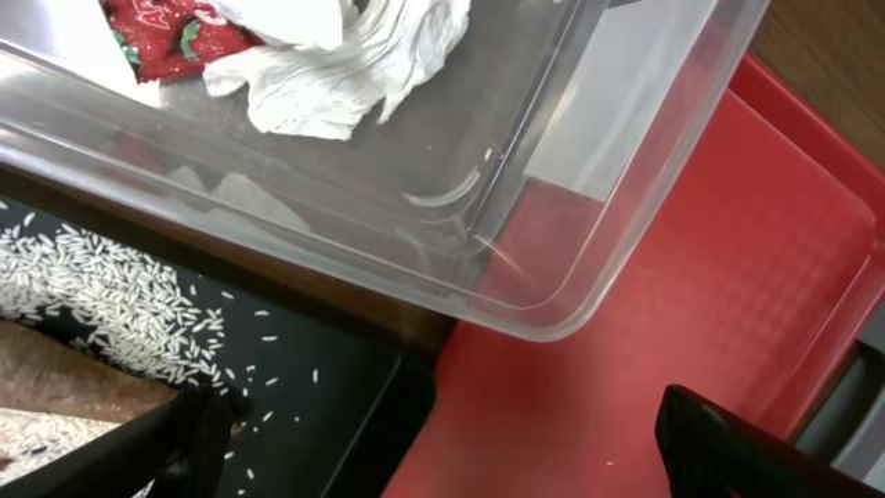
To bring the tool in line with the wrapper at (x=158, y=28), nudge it left.
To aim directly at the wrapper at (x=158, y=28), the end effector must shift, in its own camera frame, up.
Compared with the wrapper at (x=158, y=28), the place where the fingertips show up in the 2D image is lower.
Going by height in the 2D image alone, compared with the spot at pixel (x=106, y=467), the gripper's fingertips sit higher.
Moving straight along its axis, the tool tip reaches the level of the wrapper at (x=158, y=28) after 12 cm.
